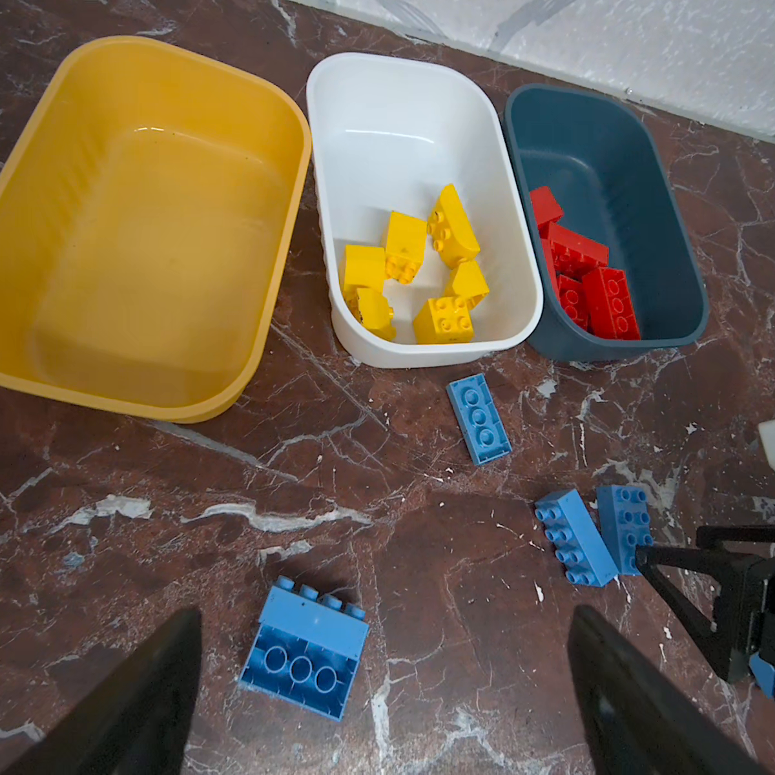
Operator: To stretch a string straight from the camera to one object, which needs the longer string, the chunky blue brick at <303, 651> or the red bricks at <586, 281>?
Robot: The red bricks
Operator: Approaching the red bricks at <586, 281> to sweep it over to the yellow bricks at <411, 268>: come at it from the right or left, in camera terms?
Robot: Right
Operator: When painting this scene from back to front, would the chunky blue brick at <303, 651> be painted after the red bricks at <586, 281>?
Robot: Yes
Operator: If a text caption were centered exactly between the red bricks at <586, 281> and the chunky blue brick at <303, 651>, on which side of the caption would the chunky blue brick at <303, 651> be: left or right?
Robot: Left
